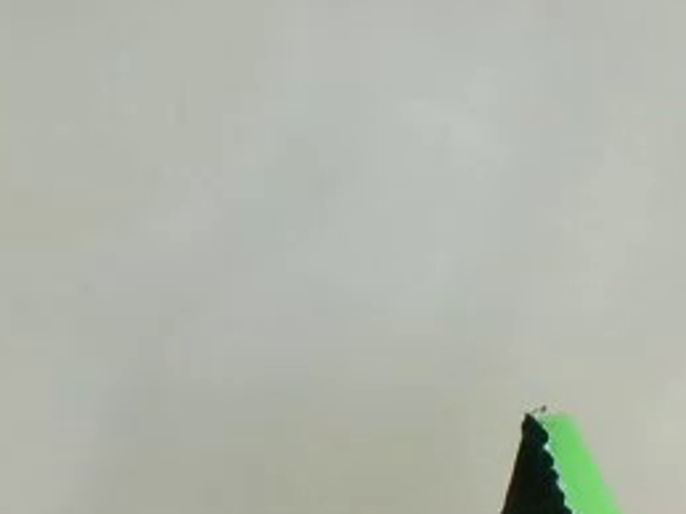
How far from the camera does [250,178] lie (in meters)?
0.399

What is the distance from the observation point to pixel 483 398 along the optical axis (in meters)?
0.400

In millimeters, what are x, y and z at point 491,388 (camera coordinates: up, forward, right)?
(-55, 400, 63)

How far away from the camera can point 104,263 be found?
397 mm

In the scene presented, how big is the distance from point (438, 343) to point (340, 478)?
0.228 ft

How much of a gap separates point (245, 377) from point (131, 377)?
0.048 metres

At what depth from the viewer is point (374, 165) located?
15.76 inches

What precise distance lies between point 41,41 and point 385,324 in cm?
19.3

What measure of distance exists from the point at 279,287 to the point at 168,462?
0.088 metres

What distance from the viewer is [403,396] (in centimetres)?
39.9

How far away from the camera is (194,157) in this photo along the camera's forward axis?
1.308 feet

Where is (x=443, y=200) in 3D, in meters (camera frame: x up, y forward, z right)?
(0.023, 0.401, 0.042)

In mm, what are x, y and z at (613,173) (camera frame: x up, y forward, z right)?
(35, 403, 117)

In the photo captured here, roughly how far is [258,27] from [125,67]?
0.059 m

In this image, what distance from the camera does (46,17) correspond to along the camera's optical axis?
398 millimetres

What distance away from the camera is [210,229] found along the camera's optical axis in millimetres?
398

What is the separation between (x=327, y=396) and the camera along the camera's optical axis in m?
0.398

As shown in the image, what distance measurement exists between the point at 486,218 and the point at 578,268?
46 mm
